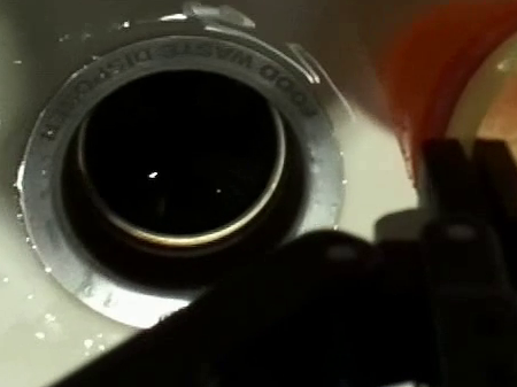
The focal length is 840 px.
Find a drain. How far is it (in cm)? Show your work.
Position in the image: (182, 167)
Edges: (31, 241), (319, 83)
Size in pixels = √((319 − 31)² + (241 − 83)²) = 328 px
Actual size ≈ 11.5 cm
Distance from the camera = focal length × actual size ÷ size in pixels = 840 × 11.5 ÷ 328 = 29.5 cm
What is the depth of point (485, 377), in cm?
8.8
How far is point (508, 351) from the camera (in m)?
0.09
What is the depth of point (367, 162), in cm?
30.7
